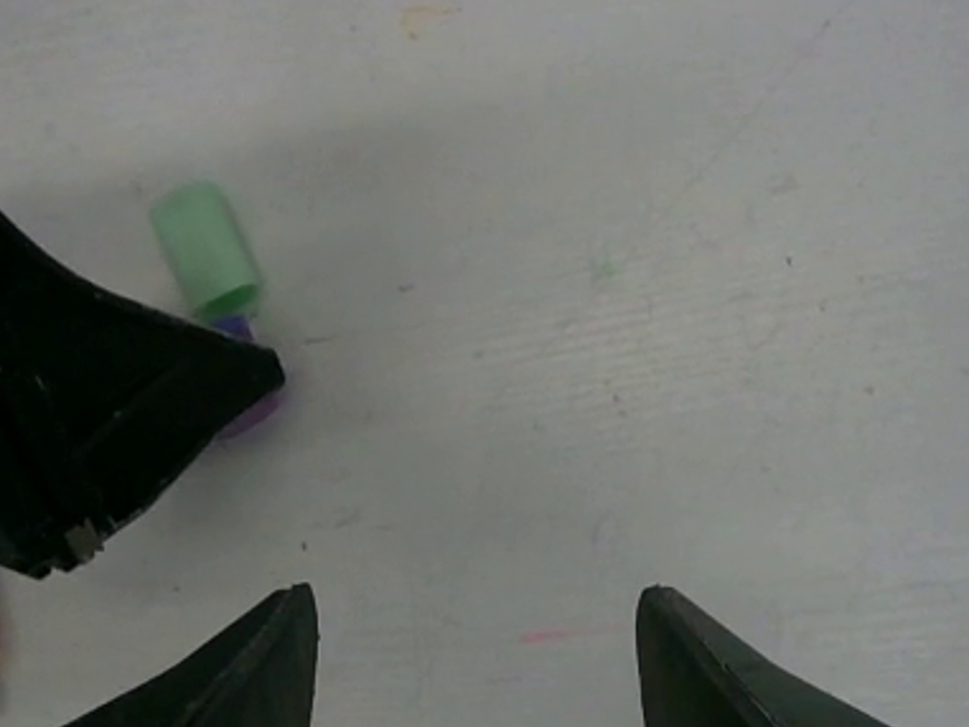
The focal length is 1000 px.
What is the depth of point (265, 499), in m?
0.324
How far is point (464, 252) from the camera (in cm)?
31.5
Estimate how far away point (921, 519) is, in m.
0.291
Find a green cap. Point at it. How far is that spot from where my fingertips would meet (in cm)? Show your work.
Where the fingertips would meet: at (473, 566), depth ~ 14.9 cm
Green cap: at (207, 247), depth ~ 31.1 cm
Ahead = object depth - fingertip depth = 31.1 - 14.9 = 16.2 cm
Right of the fingertips ~ -8.5 cm
Down from the fingertips ~ -8.0 cm
Straight-line distance = sqrt(ahead**2 + right**2 + down**2) = sqrt(16.2**2 + (-8.5)**2 + (-8.0)**2) = 20.0 cm
